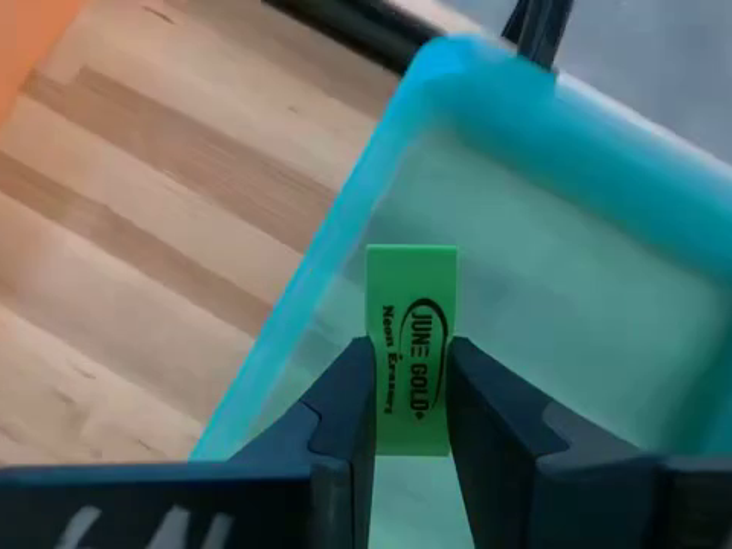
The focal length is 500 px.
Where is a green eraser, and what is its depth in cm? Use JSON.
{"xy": [410, 349], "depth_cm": 9.9}
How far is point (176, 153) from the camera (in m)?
0.231
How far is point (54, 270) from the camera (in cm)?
22.3
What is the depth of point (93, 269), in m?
0.224
